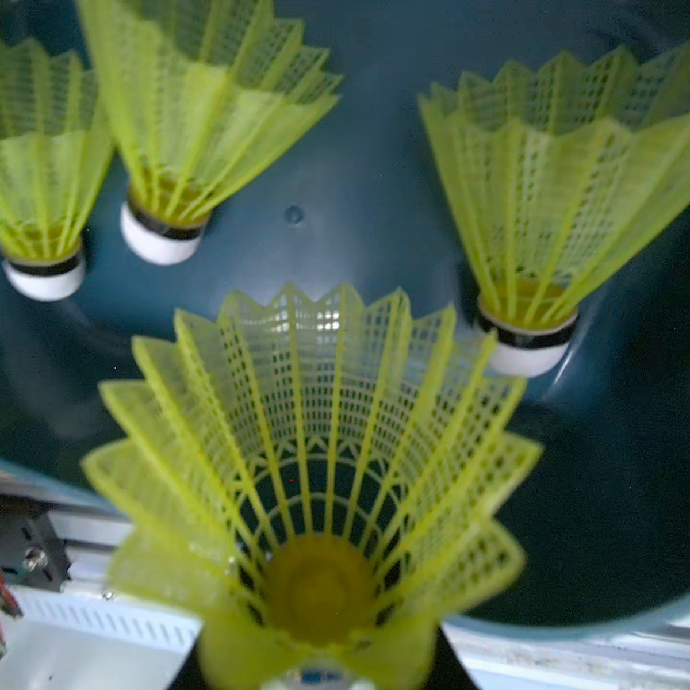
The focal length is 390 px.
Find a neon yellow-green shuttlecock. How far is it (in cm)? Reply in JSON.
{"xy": [212, 77], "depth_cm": 8.0}
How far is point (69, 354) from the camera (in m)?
0.165
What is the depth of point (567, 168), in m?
0.079
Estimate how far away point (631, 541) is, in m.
0.098
